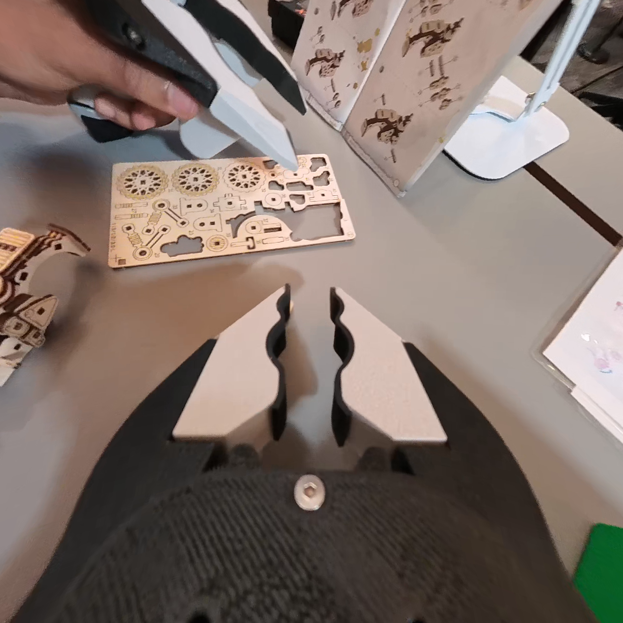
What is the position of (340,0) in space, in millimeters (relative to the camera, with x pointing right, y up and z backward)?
(23, 244, -205)

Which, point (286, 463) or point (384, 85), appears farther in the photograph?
point (384, 85)

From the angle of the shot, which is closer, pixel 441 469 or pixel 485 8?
pixel 441 469

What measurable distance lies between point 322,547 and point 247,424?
31mm

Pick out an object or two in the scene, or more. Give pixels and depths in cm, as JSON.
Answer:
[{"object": "white stand", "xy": [505, 135], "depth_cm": 26.9}, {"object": "part-built wooden model", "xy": [23, 303], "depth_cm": 12.5}]

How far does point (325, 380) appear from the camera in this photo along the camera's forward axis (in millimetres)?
157

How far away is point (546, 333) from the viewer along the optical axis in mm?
189

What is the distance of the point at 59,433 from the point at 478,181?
35.2cm

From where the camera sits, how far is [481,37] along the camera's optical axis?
15.2 cm

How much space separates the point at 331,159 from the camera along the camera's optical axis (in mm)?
229

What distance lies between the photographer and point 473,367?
17.2 cm

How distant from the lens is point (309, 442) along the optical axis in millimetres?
143

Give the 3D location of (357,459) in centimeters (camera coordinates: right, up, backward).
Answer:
(2.5, -8.0, -14.2)

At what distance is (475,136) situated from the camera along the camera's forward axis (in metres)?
0.262

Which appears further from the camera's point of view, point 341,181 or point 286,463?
point 341,181

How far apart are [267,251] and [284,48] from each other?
264 mm

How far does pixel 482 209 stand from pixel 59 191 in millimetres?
329

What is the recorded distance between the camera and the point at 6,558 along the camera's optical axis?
0.111 meters
